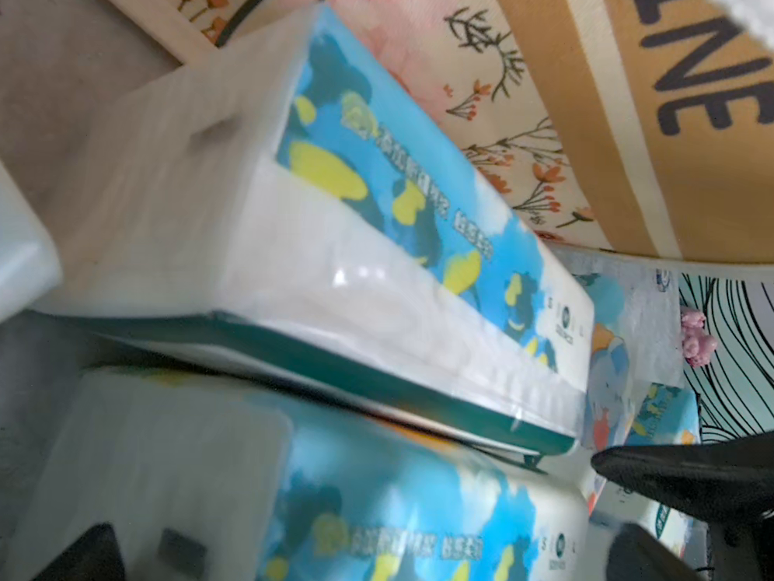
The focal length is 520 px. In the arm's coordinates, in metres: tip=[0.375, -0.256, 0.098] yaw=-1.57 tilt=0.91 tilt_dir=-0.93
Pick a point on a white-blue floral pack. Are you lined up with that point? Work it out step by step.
White-blue floral pack: at (194, 479)
Where the gripper would land if it went straight down: (366, 539)
Offset right in the image ≈ -0.023 m
Offset up in the image ≈ 0.011 m
Image right, in the arm's axes = (cos(yaw), sin(yaw)) = (cos(-1.57), sin(-1.57)) = (0.001, -1.000)
Image up, in the arm's axes = (-sin(yaw), cos(yaw)) = (1.000, 0.001)
Move = offset right × image right + offset up × image up = -0.023 × (0.001, -1.000) + 0.011 × (1.000, 0.001) = (0.011, 0.023) m
Goal = tip + move = (0.375, -0.256) + (0.011, 0.023) = (0.386, -0.233) m
Length of the move = √(0.011² + 0.023²) = 0.025 m
Lined up (within 0.02 m)? 0.025 ≥ 0.02, so no
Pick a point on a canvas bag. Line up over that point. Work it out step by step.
Canvas bag: at (681, 90)
Where the gripper would land if it went straight down: (366, 539)
Offset right in the image ≈ 0.099 m
Offset up in the image ≈ 0.092 m
Image right, in the arm's axes = (cos(yaw), sin(yaw)) = (cos(-1.57), sin(-1.57)) = (0.001, -1.000)
Image up, in the arm's axes = (-sin(yaw), cos(yaw)) = (1.000, 0.001)
Move = offset right × image right + offset up × image up = 0.099 × (0.001, -1.000) + 0.092 × (1.000, 0.001) = (0.092, -0.099) m
Goal = tip + move = (0.375, -0.256) + (0.092, -0.099) = (0.467, -0.355) m
Length of the move = √(0.092² + (-0.099)²) = 0.135 m
Already lined up (within 0.02 m)? 0.135 ≥ 0.02, so no
